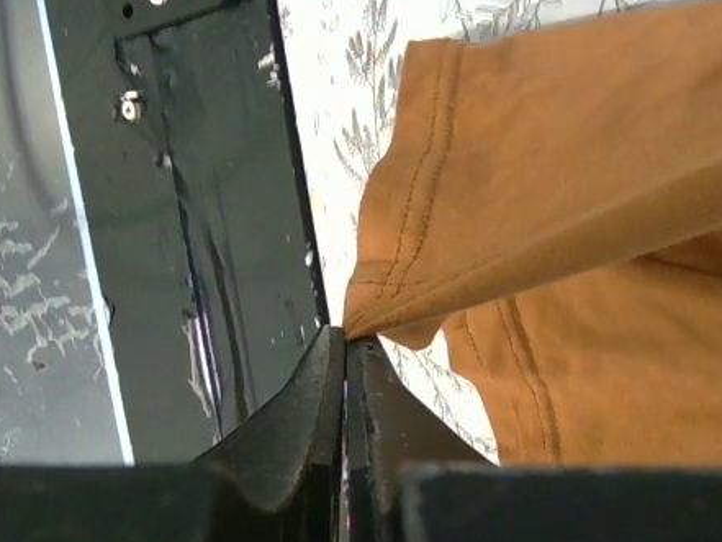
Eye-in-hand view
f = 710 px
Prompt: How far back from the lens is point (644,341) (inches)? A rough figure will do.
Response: 9 inches.

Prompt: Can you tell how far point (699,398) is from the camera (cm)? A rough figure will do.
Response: 23 centimeters.

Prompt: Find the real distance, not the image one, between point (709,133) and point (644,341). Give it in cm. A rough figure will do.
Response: 7 centimeters.

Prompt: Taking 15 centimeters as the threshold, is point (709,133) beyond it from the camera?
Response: Yes.

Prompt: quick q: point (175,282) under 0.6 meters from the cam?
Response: Yes.

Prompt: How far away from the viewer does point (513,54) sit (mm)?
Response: 236 millimeters.

